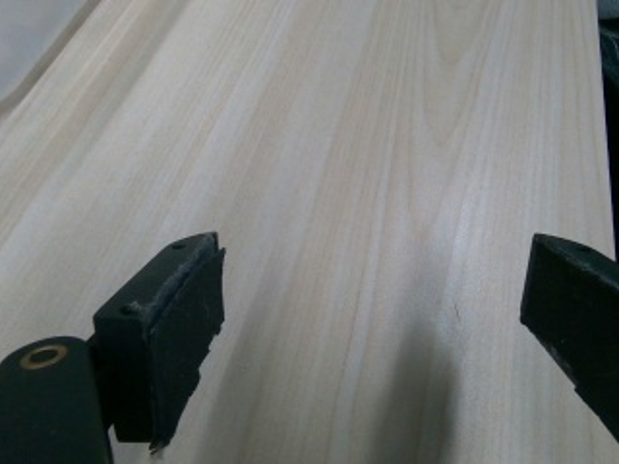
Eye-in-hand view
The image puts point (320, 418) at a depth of 4.4in.
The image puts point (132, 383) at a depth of 2.6in.
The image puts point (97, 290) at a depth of 4.8in.
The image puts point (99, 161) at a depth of 5.5in.
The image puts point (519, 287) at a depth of 5.2in.
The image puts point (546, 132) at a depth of 6.3in.
